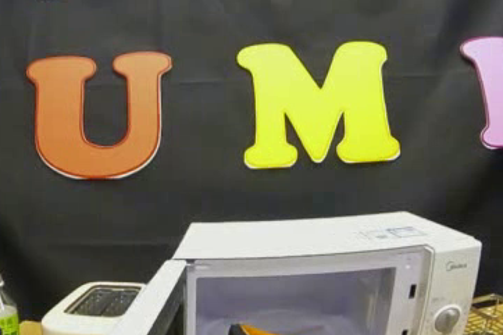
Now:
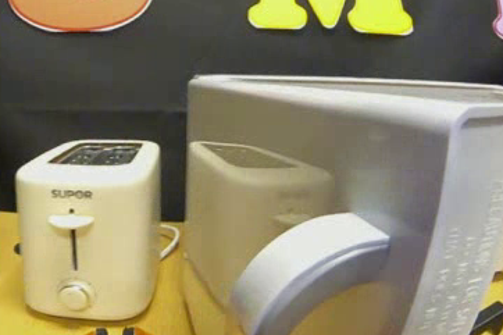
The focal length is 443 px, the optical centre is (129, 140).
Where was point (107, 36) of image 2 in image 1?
[122, 182]
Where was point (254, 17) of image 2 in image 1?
[250, 159]
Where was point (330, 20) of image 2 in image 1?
[319, 154]
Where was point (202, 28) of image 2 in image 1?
[204, 170]
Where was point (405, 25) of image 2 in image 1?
[392, 150]
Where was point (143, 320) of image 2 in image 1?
out of view
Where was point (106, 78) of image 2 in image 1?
[121, 215]
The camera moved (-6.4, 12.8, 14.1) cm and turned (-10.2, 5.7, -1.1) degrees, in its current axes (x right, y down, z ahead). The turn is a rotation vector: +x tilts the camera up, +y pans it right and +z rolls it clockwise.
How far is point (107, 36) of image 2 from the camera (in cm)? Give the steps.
Match in image 1: (122, 182)
Lens distortion: too large to triangulate
Estimated depth ≈ 72.4 cm
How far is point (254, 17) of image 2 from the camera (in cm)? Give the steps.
Match in image 1: (250, 159)
Lens distortion: too large to triangulate
Estimated depth ≈ 71.7 cm
